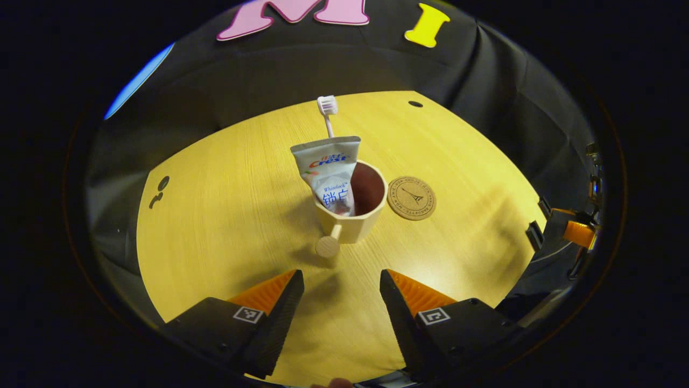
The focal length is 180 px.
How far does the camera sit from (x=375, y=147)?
35.3cm

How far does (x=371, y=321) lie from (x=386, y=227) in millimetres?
166

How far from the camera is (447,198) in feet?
0.952

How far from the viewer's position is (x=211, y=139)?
368 mm

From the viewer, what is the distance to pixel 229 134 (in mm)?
376

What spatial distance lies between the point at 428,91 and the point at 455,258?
0.713 m

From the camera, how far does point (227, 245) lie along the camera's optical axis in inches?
8.99

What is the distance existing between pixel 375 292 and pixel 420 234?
0.124m

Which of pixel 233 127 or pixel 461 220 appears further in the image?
pixel 233 127

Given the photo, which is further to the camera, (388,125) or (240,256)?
(388,125)

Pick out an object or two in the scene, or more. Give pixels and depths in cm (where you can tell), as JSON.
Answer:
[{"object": "white toothpaste tube", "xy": [331, 173], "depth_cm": 14.0}, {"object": "pink-handled toothbrush", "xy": [327, 110]}, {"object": "round cork coaster", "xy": [412, 198], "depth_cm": 28.6}, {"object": "beige cup", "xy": [352, 219], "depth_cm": 15.5}, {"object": "yellow wooden table", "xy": [226, 215], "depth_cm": 25.6}]

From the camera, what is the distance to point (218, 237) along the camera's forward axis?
0.764 ft

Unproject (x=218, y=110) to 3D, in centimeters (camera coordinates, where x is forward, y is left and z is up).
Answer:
(30.5, 32.6, 26.4)

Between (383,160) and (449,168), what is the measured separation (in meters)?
0.158

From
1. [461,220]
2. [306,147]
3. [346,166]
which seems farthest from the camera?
[461,220]

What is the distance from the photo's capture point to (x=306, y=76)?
33.4cm

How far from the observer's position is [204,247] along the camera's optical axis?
220mm

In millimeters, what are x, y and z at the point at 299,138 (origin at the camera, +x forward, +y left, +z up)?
(363, 99, 158)
